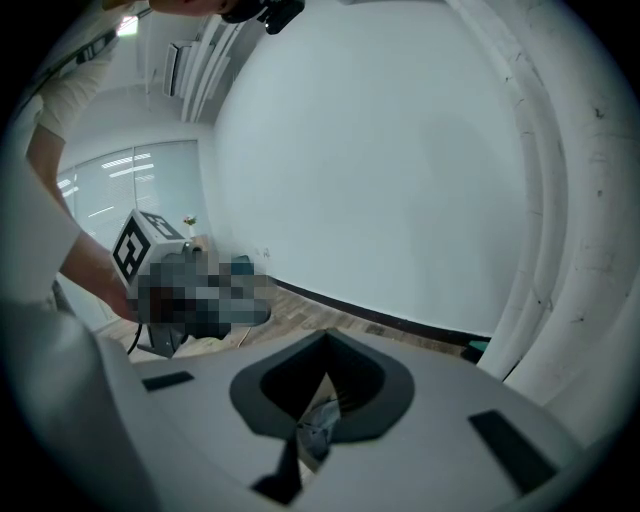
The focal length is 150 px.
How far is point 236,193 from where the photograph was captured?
1.371 m

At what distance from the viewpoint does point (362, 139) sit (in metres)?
0.562

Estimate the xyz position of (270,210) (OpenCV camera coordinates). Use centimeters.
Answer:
(-39.2, -34.1, 111.1)

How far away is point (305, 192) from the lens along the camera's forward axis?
0.859 meters

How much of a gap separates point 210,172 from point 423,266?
256.9cm

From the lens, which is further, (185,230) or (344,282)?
(185,230)

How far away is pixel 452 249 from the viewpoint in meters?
0.469

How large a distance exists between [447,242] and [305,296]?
40.33 inches

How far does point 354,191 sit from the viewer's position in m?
0.681

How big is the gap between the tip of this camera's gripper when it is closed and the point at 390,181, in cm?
64.8

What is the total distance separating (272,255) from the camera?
4.174ft

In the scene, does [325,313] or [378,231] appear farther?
[325,313]

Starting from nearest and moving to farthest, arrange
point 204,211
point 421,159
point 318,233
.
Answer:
point 421,159, point 318,233, point 204,211

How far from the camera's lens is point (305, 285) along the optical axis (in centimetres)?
114.4

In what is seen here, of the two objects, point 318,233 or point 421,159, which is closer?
point 421,159

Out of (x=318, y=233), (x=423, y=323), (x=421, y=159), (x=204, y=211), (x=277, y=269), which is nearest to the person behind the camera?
(x=421, y=159)

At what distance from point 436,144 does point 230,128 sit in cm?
183.6

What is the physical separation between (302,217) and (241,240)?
0.990m

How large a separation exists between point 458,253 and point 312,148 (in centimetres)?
85.9

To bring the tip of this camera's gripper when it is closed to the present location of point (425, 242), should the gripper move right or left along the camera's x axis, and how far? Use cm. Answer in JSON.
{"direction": "right", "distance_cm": 43.1}

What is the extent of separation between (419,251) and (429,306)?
0.278 m

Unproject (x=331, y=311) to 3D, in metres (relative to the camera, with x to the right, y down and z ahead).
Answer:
(0.070, 0.392, 0.998)

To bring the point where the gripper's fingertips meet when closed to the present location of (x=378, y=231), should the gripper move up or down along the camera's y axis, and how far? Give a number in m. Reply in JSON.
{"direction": "up", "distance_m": 0.160}

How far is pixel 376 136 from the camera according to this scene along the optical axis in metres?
0.518

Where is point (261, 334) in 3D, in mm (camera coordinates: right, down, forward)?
(-376, 505, 852)

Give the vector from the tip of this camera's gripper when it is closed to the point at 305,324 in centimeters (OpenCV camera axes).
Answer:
(-9.3, 39.4, 80.4)

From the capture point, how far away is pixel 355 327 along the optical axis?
32.44 inches
